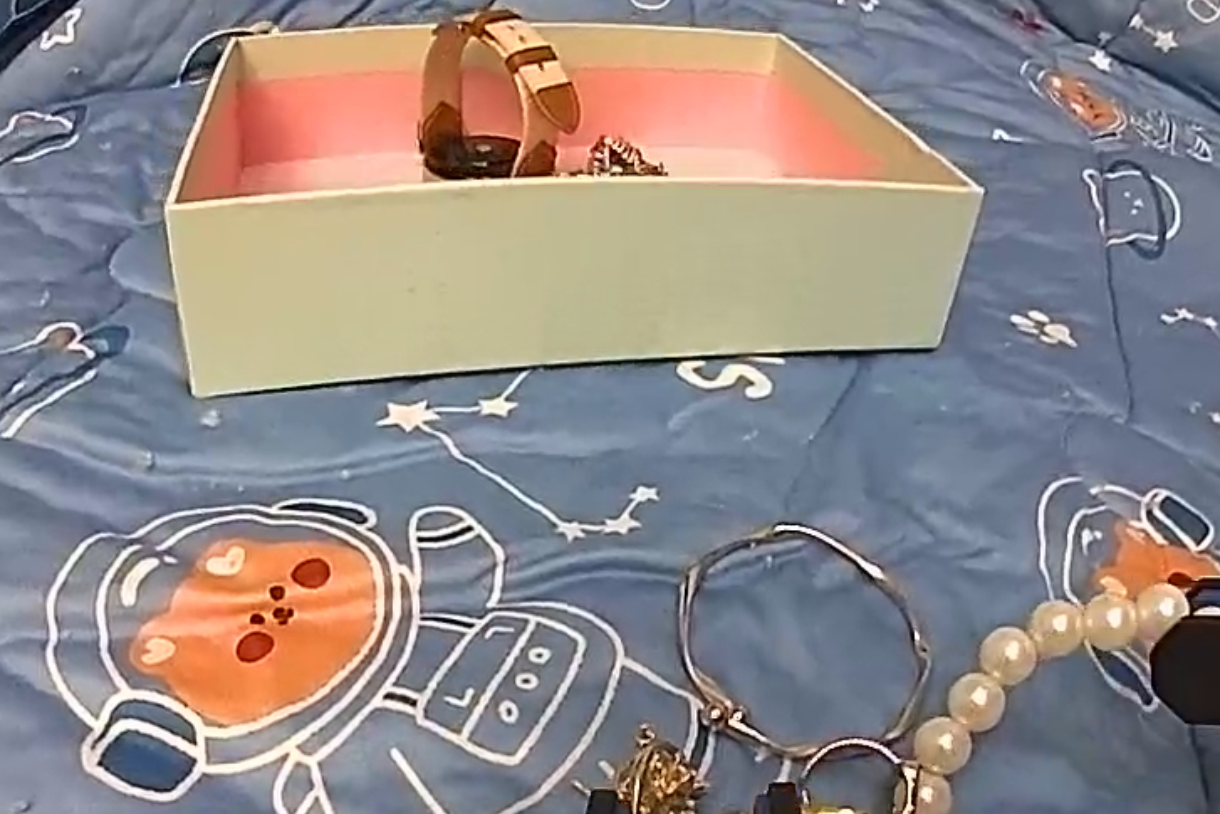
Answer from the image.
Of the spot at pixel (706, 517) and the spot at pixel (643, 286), the spot at pixel (643, 286) is higher.
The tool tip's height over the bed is 23 millimeters.
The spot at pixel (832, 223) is 41 millimeters above the bed.
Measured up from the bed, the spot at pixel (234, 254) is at 34 millimeters.
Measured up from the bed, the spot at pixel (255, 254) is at 33 millimeters.
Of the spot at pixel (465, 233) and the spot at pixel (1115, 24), the spot at pixel (465, 233) is lower.
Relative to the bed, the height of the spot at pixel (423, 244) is 34 millimeters.
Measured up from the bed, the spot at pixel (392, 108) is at 18 millimeters.
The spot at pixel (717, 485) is 0 millimeters above the bed.
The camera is 135 millimeters above the bed.
